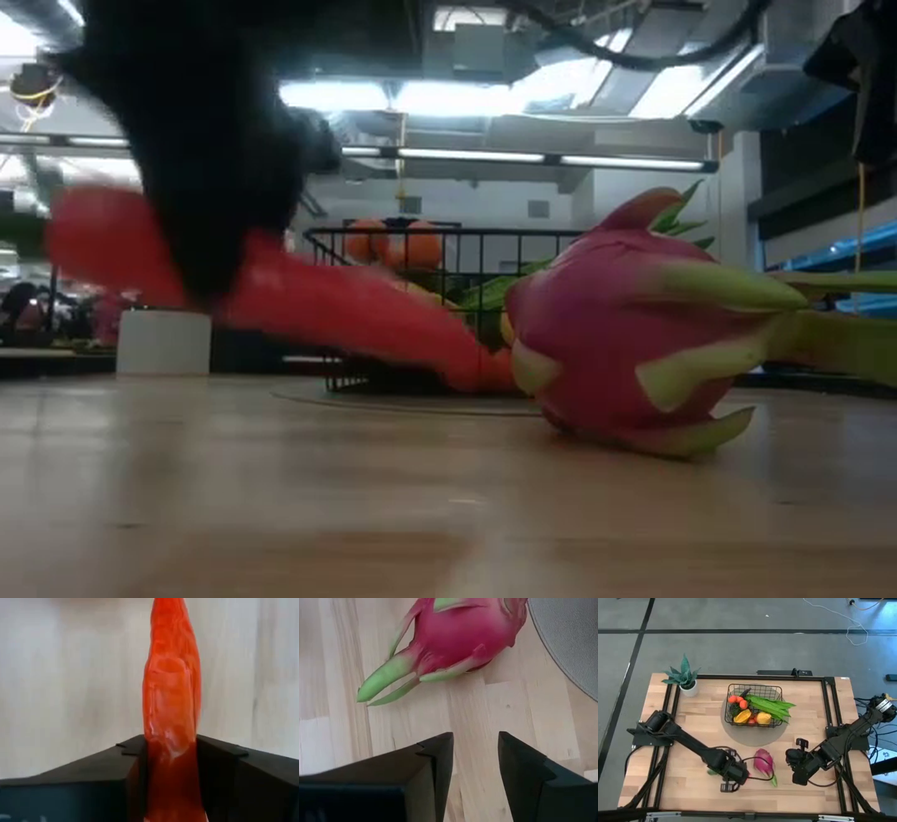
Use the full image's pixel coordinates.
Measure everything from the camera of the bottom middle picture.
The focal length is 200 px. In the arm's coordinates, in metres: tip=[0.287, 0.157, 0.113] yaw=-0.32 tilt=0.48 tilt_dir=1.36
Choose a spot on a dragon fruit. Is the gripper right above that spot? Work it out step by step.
Dragon fruit: pixel (460, 629)
Going straight down, the gripper lands at: (470, 739)
Gap right in the image ~ -0.009 m
Gap up in the image ~ 0.087 m
Image right, in the arm's axes = (cos(yaw), sin(yaw)) = (cos(-0.32), sin(-0.32)) = (0.949, -0.315)
Image up, in the arm's axes = (-sin(yaw), cos(yaw)) = (0.315, 0.949)
Move = gap right * image right + gap up * image up = -0.009 * (0.949, -0.315) + 0.087 * (0.315, 0.949) = (0.019, 0.085) m
New position = tip + move = (0.287, 0.157) + (0.019, 0.085) = (0.306, 0.242) m
Length of the move = sqrt(0.019**2 + 0.085**2) = 0.087 m
Lined up (within 0.02 m)? 0.087 >= 0.02, so no
